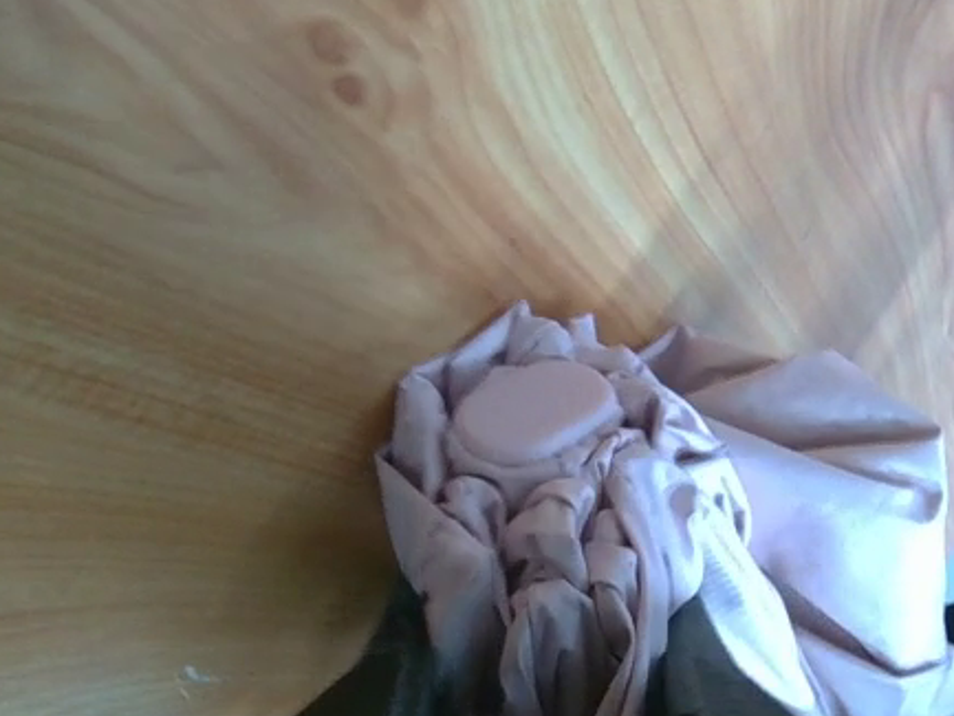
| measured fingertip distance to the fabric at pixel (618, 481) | 36 millimeters |
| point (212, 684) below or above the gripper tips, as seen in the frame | below |
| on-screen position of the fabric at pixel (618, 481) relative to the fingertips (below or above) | above |
